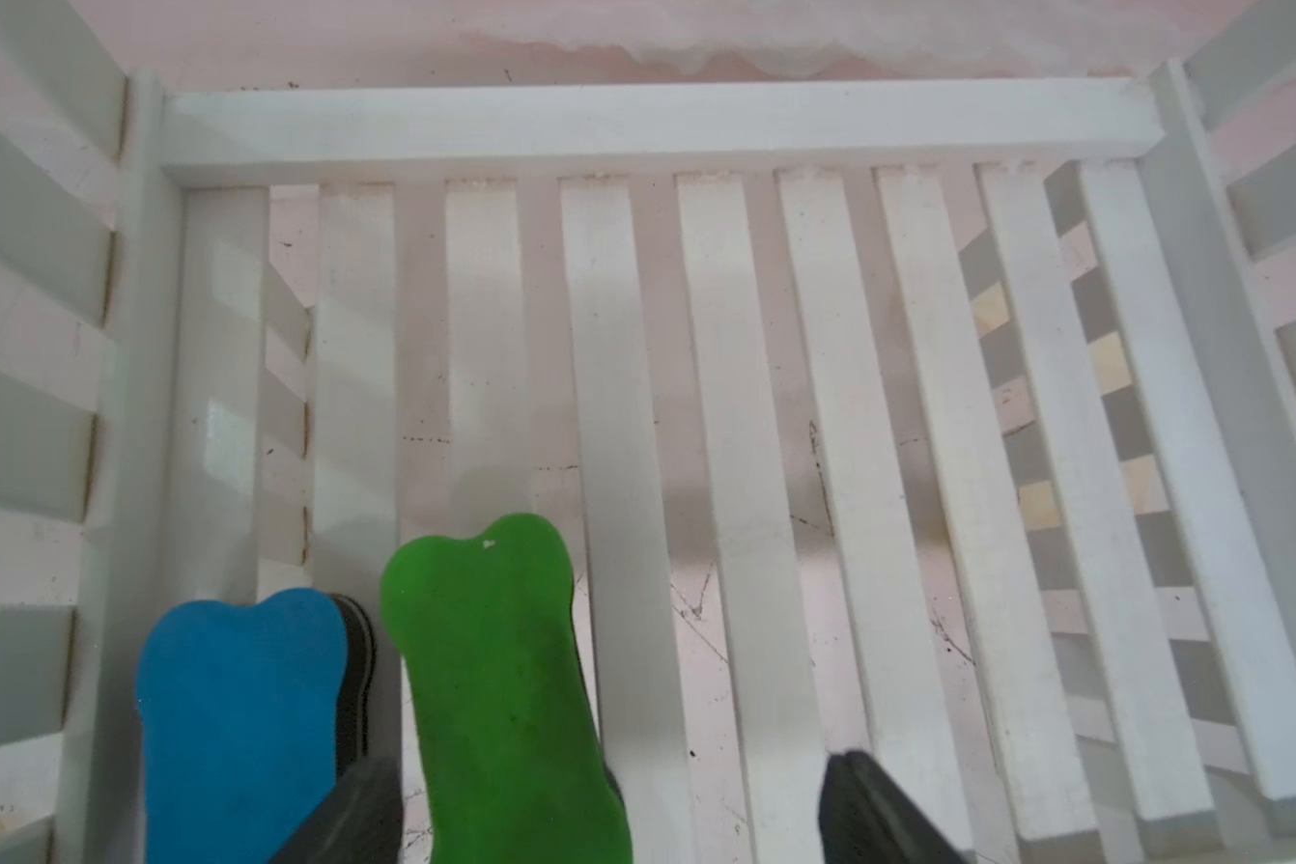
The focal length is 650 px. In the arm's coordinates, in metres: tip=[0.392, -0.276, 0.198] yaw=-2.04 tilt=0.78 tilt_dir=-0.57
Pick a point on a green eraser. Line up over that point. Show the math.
Green eraser: pixel (530, 831)
Spot straight below the gripper: (596, 759)
Gap right in the picture ≈ -0.012 m
Gap up in the picture ≈ -0.012 m
Picture right, in the arm's axes = (cos(yaw), sin(yaw)) = (cos(-2.04), sin(-2.04)) = (-0.452, -0.892)
Picture up, in the arm's axes = (-sin(yaw), cos(yaw)) = (0.892, -0.452)
Move = gap right × picture right + gap up × picture up = -0.012 × (-0.452, -0.892) + (-0.012) × (0.892, -0.452) = (-0.005, 0.016) m
Target = tip + move = (0.392, -0.276) + (-0.005, 0.016) = (0.387, -0.260) m
Distance to move = √((-0.005)² + 0.016²) = 0.017 m
Lined up already (within 0.02 m)? 0.017 < 0.02, so yes
